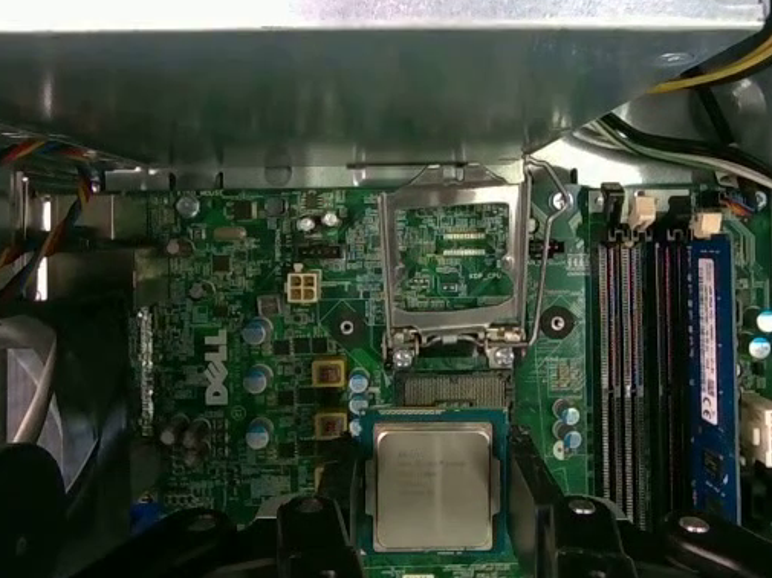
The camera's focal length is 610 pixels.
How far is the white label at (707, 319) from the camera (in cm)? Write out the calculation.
Actual size ~ 5.4 cm
Endpoints: (706, 259), (709, 422)
Size in the image = sqrt((709 - 706)**2 + (422 - 259)**2) = 163 px
Depth = focal length * actual size / size in the image = 610 * 5.4 / 163 = 20.2 cm
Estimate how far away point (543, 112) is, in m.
0.130
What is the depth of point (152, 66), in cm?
9.0
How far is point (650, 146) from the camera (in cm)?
21.5
